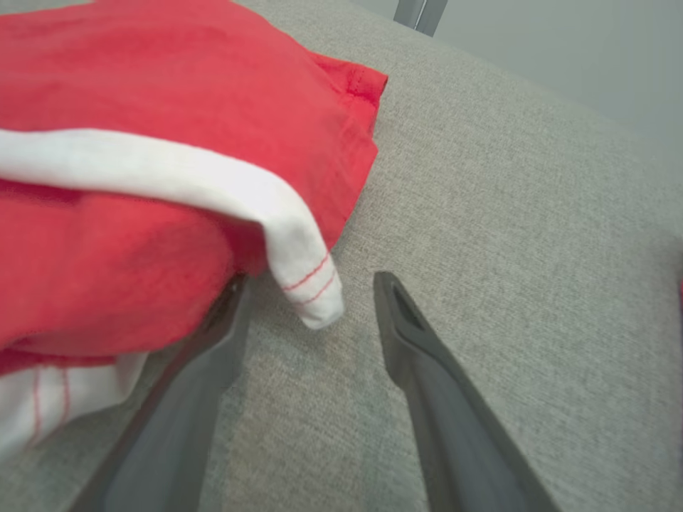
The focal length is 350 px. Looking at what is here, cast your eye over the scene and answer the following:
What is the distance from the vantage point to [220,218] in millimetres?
79

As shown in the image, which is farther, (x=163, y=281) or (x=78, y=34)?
(x=78, y=34)

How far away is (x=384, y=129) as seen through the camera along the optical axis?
19.0cm

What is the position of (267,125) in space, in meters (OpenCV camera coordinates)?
(-0.020, -0.036, 0.094)

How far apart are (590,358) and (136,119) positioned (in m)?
0.173

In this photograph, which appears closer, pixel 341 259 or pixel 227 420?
pixel 227 420

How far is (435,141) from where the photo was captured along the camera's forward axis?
0.640 ft

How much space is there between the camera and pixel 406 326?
3.46 inches

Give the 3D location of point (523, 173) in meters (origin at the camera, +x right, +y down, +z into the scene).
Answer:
(0.097, -0.044, 0.199)

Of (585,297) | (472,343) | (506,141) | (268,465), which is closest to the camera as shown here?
(268,465)

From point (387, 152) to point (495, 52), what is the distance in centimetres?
51.3

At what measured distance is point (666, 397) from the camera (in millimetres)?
145

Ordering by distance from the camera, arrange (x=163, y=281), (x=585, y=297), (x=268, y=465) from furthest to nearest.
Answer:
(x=585, y=297), (x=268, y=465), (x=163, y=281)

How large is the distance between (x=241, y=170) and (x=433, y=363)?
0.058m

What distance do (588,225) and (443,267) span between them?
0.094 m

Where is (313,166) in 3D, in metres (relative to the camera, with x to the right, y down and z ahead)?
(-0.008, -0.026, 0.101)

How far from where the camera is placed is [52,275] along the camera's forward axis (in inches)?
2.44

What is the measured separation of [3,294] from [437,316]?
0.418ft

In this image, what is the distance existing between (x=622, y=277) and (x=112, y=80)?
0.712 feet

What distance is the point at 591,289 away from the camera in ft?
0.540

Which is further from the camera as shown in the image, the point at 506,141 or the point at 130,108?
the point at 506,141

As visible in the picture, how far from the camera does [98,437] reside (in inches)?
3.63

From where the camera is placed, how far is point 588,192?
0.206m
